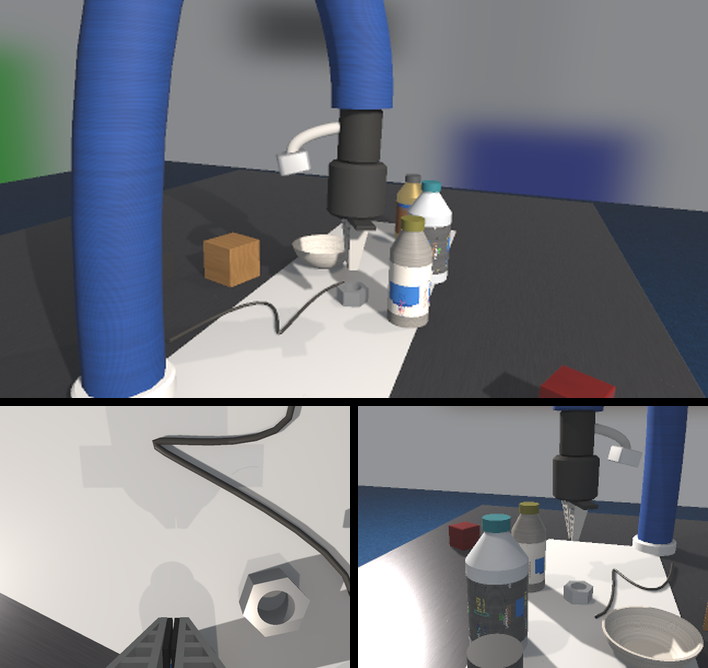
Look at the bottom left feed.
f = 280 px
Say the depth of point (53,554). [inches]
8.2 inches from the camera.
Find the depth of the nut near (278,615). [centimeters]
Estimated at 19.1 centimeters.
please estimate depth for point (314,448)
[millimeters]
Maybe 176 millimeters.
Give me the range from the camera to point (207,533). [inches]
Roughly 7.6 inches from the viewpoint.
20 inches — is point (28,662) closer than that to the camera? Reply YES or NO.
YES
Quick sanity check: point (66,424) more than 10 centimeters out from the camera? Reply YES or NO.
YES
